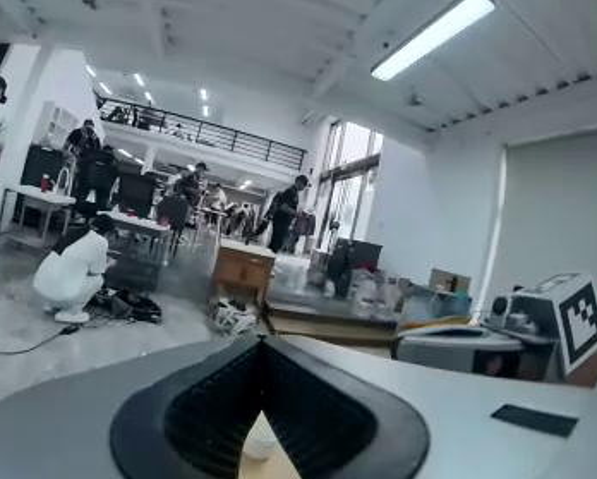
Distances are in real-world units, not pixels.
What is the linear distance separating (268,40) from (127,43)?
194.8cm

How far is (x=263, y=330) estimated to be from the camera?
2.854 metres

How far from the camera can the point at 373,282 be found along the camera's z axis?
12.533 feet

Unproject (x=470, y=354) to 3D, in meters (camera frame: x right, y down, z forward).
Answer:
(0.138, 0.094, 0.185)

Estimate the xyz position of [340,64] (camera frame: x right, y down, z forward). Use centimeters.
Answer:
(49.7, -186.7, 238.8)

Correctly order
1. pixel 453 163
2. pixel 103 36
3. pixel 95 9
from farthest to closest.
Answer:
1. pixel 453 163
2. pixel 103 36
3. pixel 95 9

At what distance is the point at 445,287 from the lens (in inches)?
129.96

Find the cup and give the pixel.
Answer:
(256, 442)

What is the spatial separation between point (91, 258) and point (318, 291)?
344.6cm

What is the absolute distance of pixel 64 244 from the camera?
156.4 cm

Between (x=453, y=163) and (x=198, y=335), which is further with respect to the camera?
(x=453, y=163)

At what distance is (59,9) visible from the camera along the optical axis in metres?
1.636

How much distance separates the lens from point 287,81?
314.0 cm

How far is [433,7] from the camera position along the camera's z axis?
149.9 cm

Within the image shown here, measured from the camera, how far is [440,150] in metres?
3.883

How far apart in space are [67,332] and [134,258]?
5.382ft

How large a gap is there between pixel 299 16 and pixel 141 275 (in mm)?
3466

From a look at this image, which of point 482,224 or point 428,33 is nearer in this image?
point 428,33
